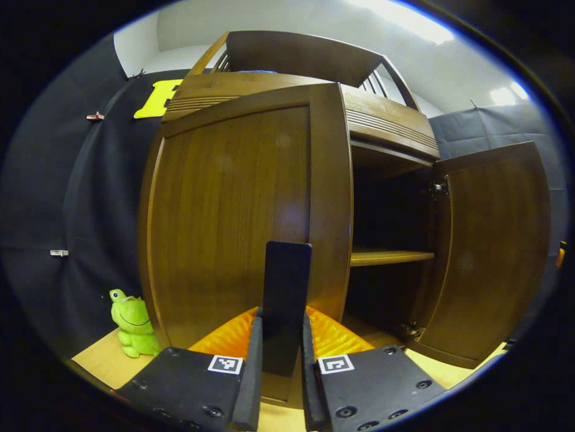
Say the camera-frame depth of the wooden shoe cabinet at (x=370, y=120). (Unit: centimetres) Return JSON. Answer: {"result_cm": 30}
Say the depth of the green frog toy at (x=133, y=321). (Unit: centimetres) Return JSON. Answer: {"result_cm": 26}
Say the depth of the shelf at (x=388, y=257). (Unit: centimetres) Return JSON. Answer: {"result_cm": 30}
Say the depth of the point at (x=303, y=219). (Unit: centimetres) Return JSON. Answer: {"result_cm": 16}
